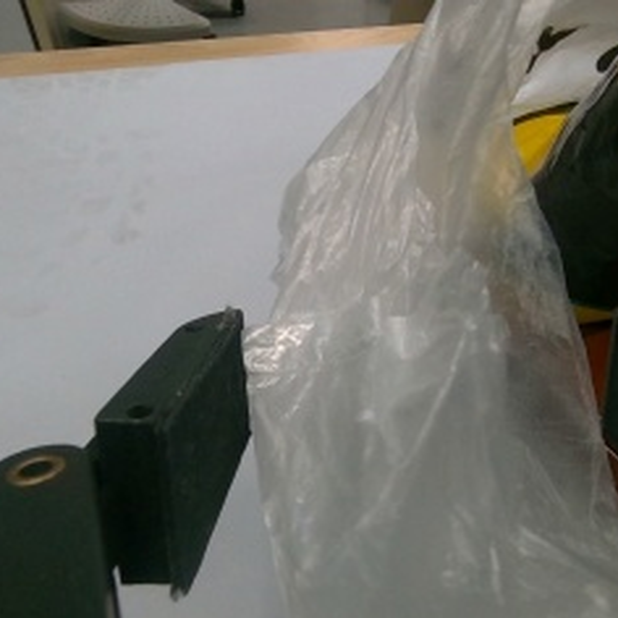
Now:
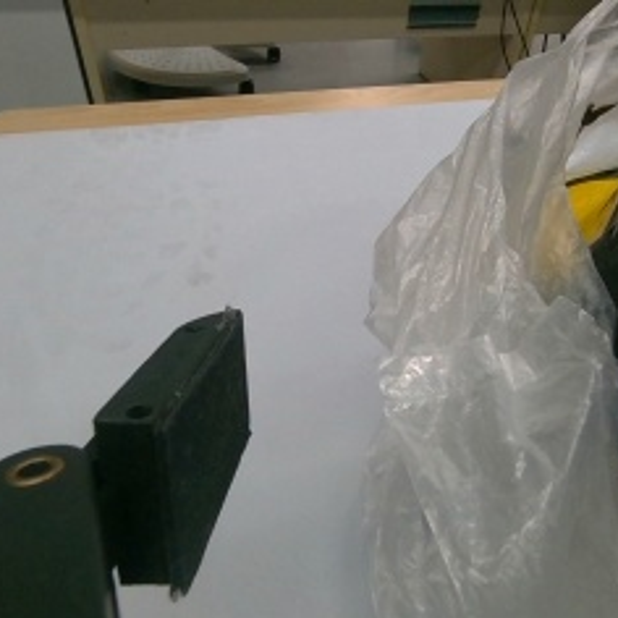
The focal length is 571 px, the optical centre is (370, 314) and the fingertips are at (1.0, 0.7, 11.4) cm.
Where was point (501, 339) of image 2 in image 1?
[400, 300]
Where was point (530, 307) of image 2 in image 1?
[429, 262]
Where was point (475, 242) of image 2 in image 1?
[378, 188]
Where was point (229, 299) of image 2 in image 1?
[157, 258]
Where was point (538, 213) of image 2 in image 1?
[472, 149]
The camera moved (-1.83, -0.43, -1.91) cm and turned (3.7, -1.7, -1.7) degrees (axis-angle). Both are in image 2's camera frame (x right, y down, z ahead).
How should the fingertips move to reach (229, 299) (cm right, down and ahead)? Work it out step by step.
Same point in image 1: (157, 258)
Lens distortion: small
Corrected for the turn = (157, 258) rotated by (-3.7, 1.7, 1.7) degrees = (178, 289)
Disparity in x = 178 − 229 = -51 px
Pixels from centre = 178 − 370 = -192 px
Depth = (focal length × move right − pixels from centre × move ahead) ÷ disparity = (571 × (-1.83) − (-192) × (-1.91)) ÷ (-51) = (-1044.93 − 366.72) ÷ (-51) = -1411.65 ÷ (-51) = 27.7 cm
Right of the camera = (x − centre x) × depth ÷ focal length = (229 − 370) × 27.7 ÷ 571 = -6.8 cm
Down from the camera = (y − centre y) × depth ÷ focal length = (299 − 314) × 27.7 ÷ 571 = -0.7 cm
From the fingertips = (right, down, depth) − fingertips = (-6.8, -0.7, 27.7) − (1.0, 0.7, 11.4) = (-7.8, -1.4, 16.3) cm
Between the fingers? no
